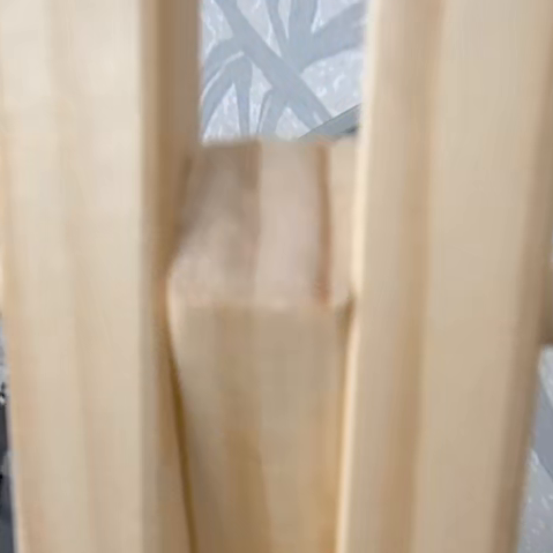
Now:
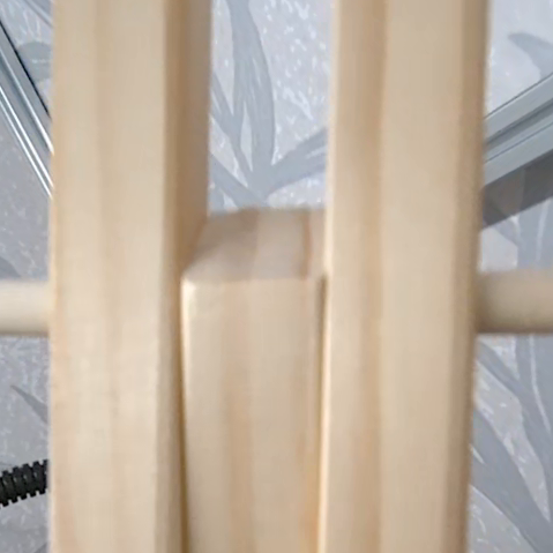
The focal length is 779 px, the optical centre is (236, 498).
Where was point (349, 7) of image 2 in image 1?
moved
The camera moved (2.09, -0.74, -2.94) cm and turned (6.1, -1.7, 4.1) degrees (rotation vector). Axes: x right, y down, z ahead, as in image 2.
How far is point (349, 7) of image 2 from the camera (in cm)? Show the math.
Match in image 1: it moved, so can't triangulate
Depth: about 6.7 cm
